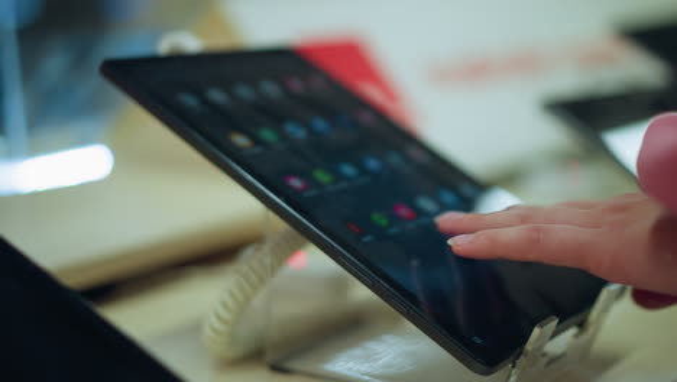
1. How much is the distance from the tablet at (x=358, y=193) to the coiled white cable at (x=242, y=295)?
roughly 7.3 cm
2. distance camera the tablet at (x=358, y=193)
Somewhere near 53.6 cm.
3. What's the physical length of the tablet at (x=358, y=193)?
23.7 cm end to end.
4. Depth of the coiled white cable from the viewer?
The coiled white cable sits about 52.7 cm away.
